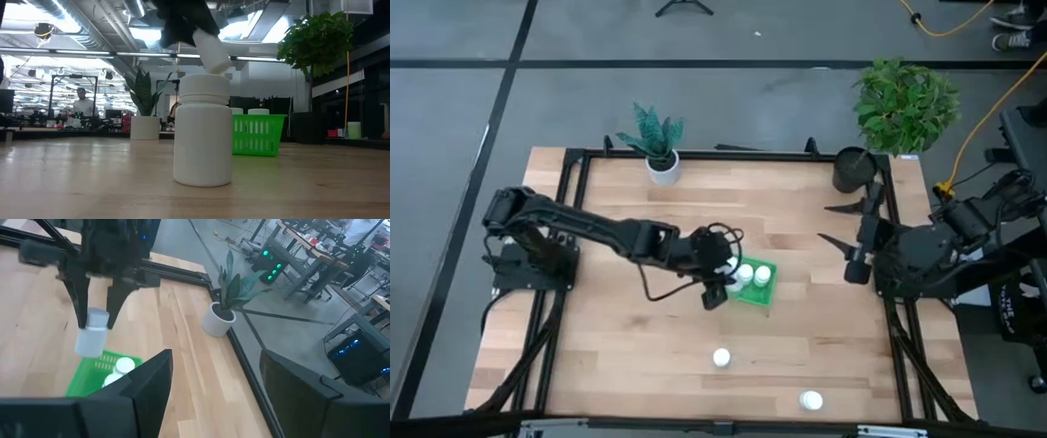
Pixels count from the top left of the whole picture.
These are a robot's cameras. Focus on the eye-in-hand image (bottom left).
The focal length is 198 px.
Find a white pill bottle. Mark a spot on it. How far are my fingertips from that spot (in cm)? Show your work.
Where the fingertips would meet: pixel (213, 362), depth ~ 10.9 cm
White pill bottle: pixel (90, 338), depth ~ 29.1 cm
Ahead = object depth - fingertip depth = 29.1 - 10.9 = 18.2 cm
Right of the fingertips ~ -16.4 cm
Down from the fingertips ~ -0.4 cm
Straight-line distance = sqrt(ahead**2 + right**2 + down**2) = sqrt(18.2**2 + (-16.4)**2 + (-0.4)**2) = 24.5 cm
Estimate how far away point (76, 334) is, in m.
0.47
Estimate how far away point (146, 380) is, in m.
0.07
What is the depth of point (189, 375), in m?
0.52
